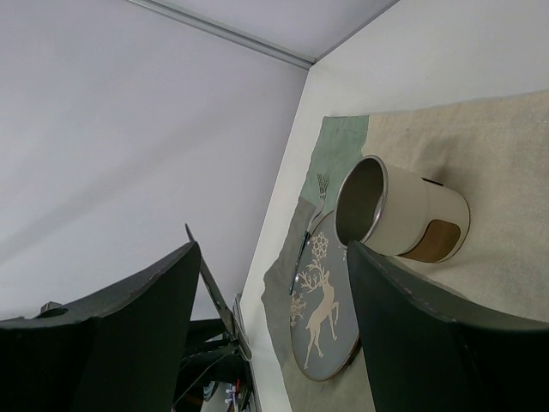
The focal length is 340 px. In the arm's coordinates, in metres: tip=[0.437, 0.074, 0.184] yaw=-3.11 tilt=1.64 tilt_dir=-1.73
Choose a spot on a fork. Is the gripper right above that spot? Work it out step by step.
Fork: at (322, 179)
Spot straight below the gripper: (537, 323)
Error right in the picture ≈ -0.167 m
Error up in the picture ≈ 0.373 m
Picture right, in the arm's axes = (cos(yaw), sin(yaw)) = (cos(-3.11), sin(-3.11)) = (-1.000, -0.032)
Picture up, in the arm's axes = (-sin(yaw), cos(yaw)) = (0.032, -1.000)
Move = error right × picture right + error up × picture up = -0.167 × (-1.000, -0.032) + 0.373 × (0.032, -1.000) = (0.179, -0.368) m
Goal = tip + move = (0.437, 0.074) + (0.179, -0.368) = (0.616, -0.294) m
Distance to move = √(0.179² + (-0.368)²) = 0.409 m
Lined up (within 0.02 m)? 0.409 ≥ 0.02, so no
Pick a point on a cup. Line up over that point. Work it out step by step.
Cup: at (397, 212)
Spot straight below the gripper: (537, 323)
Error right in the picture ≈ -0.006 m
Error up in the picture ≈ 0.076 m
Picture right, in the arm's axes = (cos(yaw), sin(yaw)) = (cos(-3.11), sin(-3.11)) = (-1.000, -0.032)
Picture up, in the arm's axes = (-sin(yaw), cos(yaw)) = (0.032, -1.000)
Move = error right × picture right + error up × picture up = -0.006 × (-1.000, -0.032) + 0.076 × (0.032, -1.000) = (0.008, -0.076) m
Goal = tip + move = (0.437, 0.074) + (0.008, -0.076) = (0.445, -0.002) m
Distance to move = √(0.008² + (-0.076)²) = 0.076 m
Lined up before moving (within 0.02 m)? 0.076 ≥ 0.02, so no
